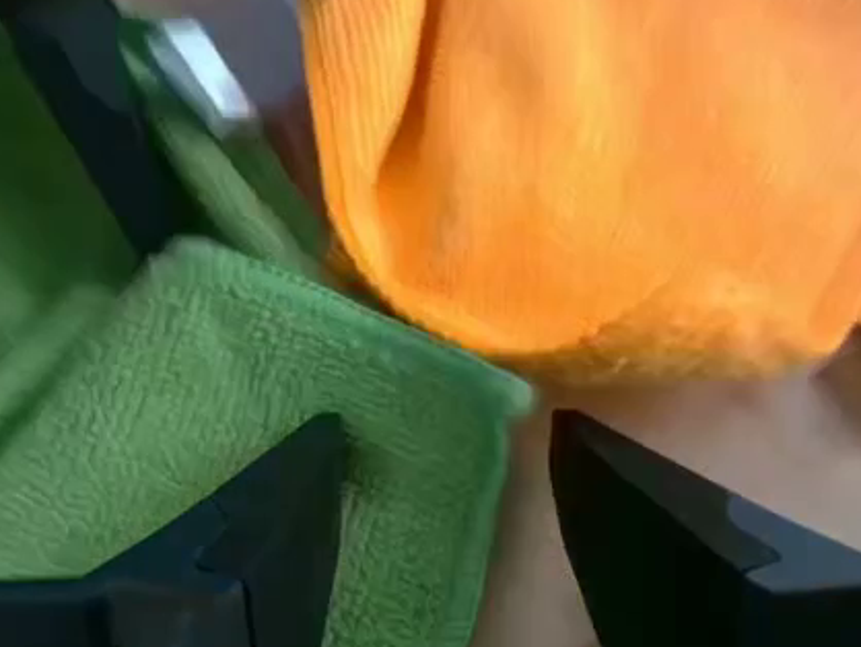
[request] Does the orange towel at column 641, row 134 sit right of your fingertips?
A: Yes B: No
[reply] A
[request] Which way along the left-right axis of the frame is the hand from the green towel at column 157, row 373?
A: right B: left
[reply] A
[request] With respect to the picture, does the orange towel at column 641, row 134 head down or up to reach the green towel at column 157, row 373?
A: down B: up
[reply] A
